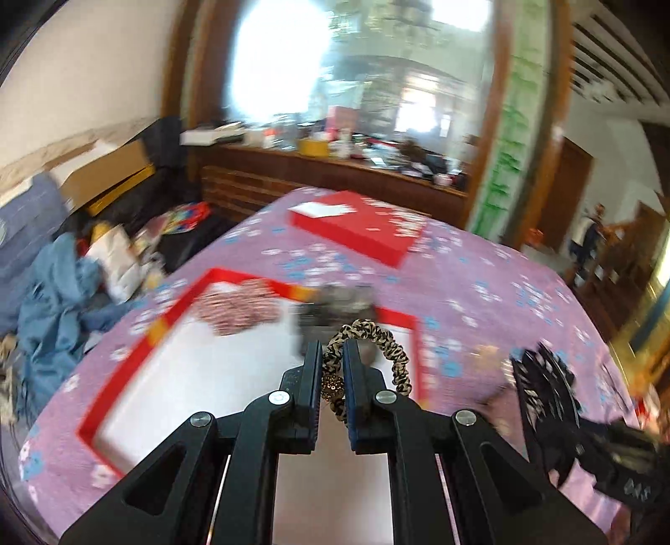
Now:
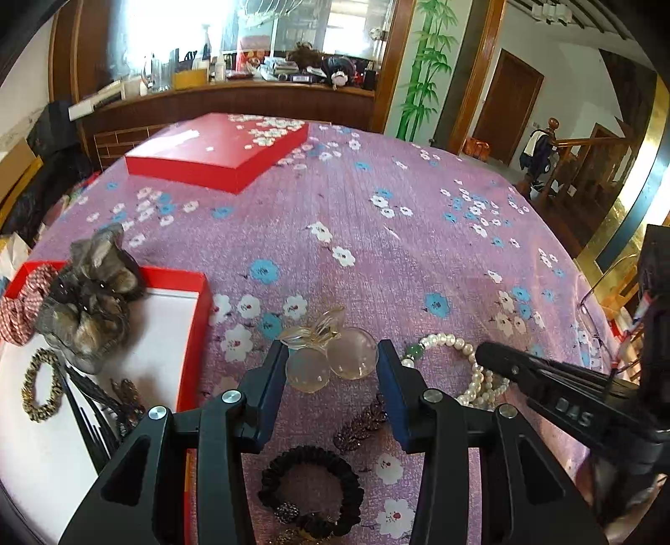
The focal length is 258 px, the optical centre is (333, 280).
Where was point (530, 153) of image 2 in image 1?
[578, 242]
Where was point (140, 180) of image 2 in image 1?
[306, 234]
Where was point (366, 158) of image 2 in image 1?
[465, 254]
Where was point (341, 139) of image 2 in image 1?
[446, 235]
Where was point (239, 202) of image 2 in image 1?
[398, 274]
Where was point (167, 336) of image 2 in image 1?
hidden
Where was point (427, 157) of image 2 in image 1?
[502, 255]
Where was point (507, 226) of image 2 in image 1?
[555, 310]
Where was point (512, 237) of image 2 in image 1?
[557, 318]
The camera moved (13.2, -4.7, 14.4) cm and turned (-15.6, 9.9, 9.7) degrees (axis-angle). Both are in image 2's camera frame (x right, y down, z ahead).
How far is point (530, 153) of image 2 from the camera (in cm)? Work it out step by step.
In image 1: (578, 242)
Lens distortion: too large to triangulate
Estimated depth: about 176.8 cm
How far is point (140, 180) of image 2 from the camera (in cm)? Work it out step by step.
In image 1: (306, 234)
Lens distortion: too large to triangulate
Estimated depth: about 28.3 cm
